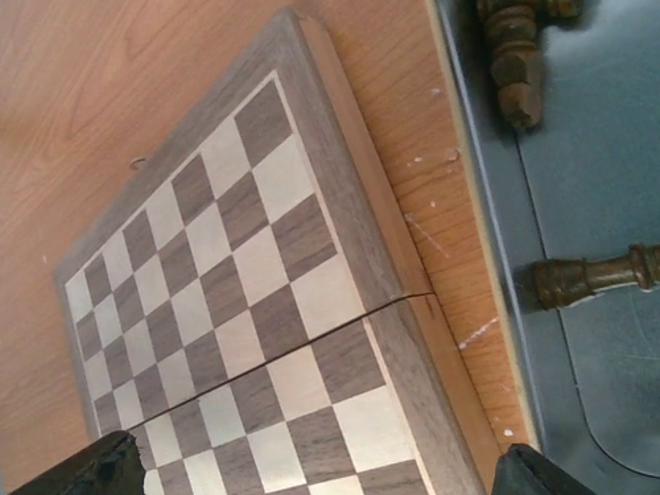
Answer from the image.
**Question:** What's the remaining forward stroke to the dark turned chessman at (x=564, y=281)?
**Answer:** 7.5 centimeters or so.

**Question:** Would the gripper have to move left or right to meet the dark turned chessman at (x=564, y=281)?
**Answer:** For the dark turned chessman at (x=564, y=281), it's right.

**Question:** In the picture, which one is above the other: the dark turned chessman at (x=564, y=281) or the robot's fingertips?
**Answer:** The dark turned chessman at (x=564, y=281) appears above the robot's fingertips in the picture.

